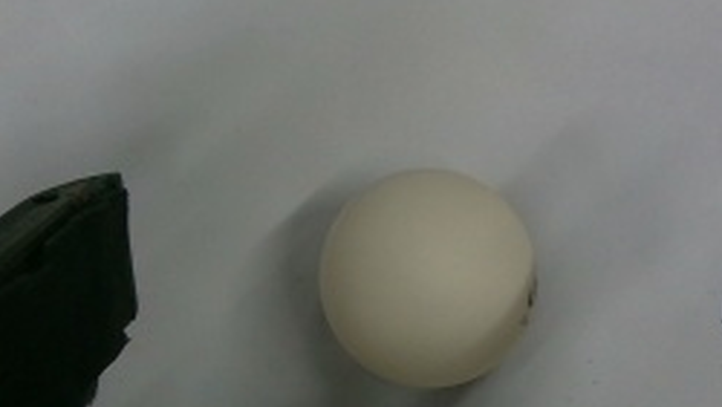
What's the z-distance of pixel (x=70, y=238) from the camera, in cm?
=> 7.6
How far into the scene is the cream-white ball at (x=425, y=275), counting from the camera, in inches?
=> 4.0
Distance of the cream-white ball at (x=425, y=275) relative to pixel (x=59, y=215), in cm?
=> 5.4
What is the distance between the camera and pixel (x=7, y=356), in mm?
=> 66
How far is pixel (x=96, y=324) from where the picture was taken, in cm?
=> 8.1
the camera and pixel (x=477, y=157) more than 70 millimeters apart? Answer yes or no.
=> yes
